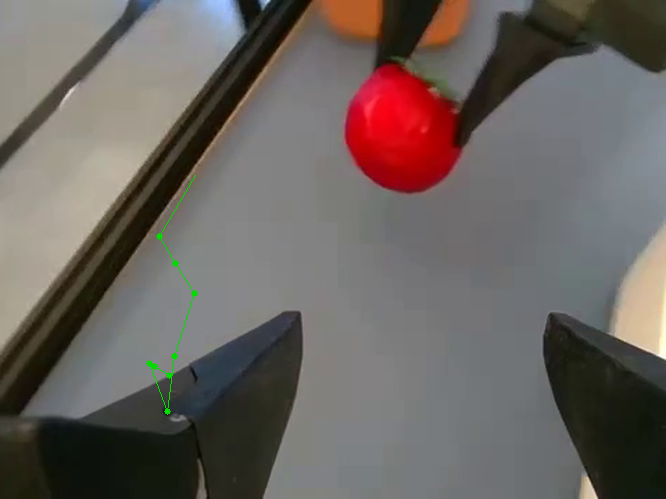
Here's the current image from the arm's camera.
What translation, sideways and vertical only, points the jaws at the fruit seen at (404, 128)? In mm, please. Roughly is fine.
1 millimeter to the left; 38 millimeters up
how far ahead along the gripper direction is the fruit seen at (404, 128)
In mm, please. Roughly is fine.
approx. 135 millimeters
